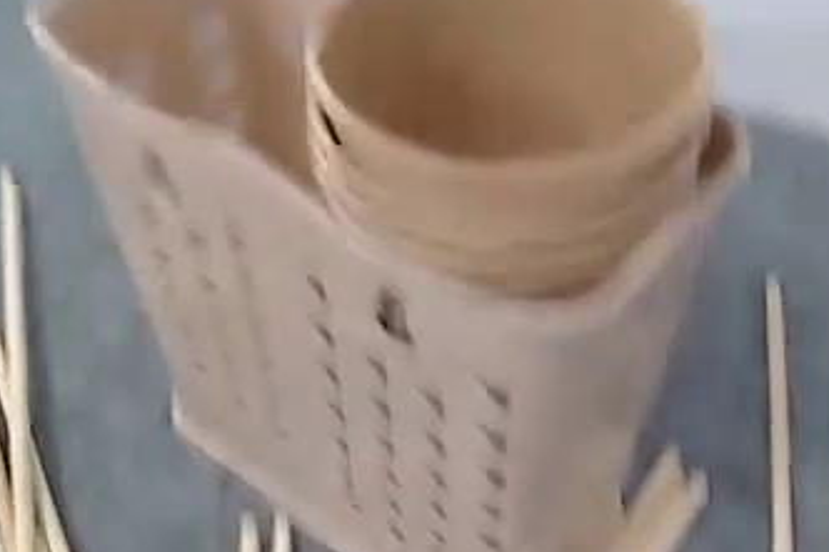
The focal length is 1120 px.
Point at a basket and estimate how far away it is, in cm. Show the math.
Pixel: (443, 425)
Edges: (73, 117), (649, 399)
Apparent size = √((649 - 73)² + (399 - 117)²) = 641 px
Real size ≈ 15.0 cm
Depth = focal length × real size / apparent size = 1120 × 15.0 / 641 = 26.2 cm
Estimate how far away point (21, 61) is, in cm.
45.1
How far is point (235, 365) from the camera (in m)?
0.30
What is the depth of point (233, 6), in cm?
29.3
